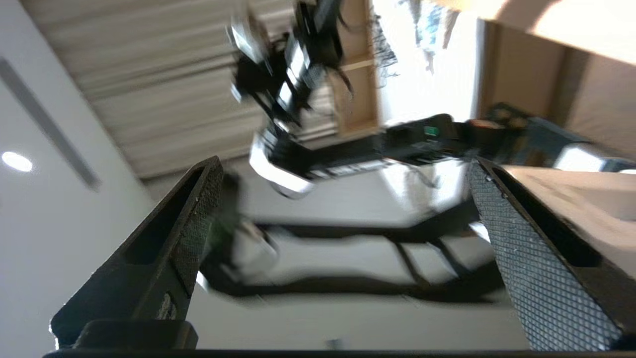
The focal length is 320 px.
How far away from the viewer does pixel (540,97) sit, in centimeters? 127.1 cm or so.
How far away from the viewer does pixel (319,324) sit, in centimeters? 167.7 cm or so.
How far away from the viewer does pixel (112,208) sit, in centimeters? 226.8 cm or so.
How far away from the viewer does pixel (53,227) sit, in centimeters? 176.2 cm or so.
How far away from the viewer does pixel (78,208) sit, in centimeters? 197.2 cm or so.
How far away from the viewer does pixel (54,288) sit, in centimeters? 167.0 cm or so.
